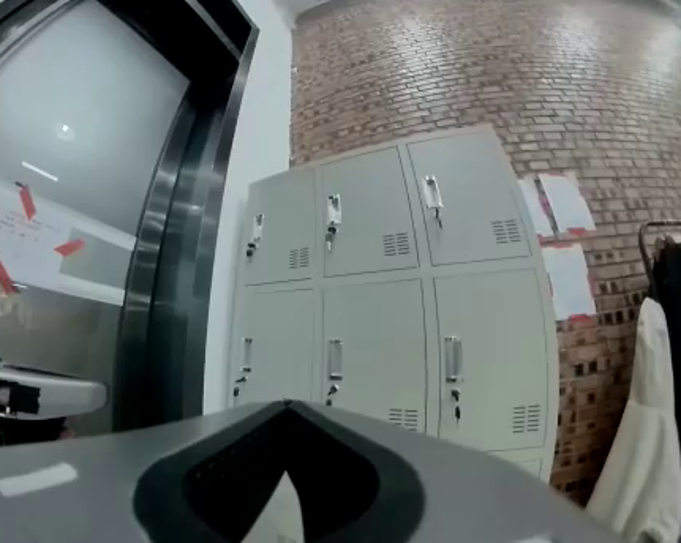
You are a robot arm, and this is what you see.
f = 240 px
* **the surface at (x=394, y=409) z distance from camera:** 51.9 centimetres.
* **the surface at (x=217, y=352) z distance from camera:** 65.6 centimetres.
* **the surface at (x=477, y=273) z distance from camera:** 56.4 centimetres.
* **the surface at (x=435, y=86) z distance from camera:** 129.2 centimetres.
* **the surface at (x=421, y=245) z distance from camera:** 62.7 centimetres.
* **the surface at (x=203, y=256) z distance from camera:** 63.5 centimetres.
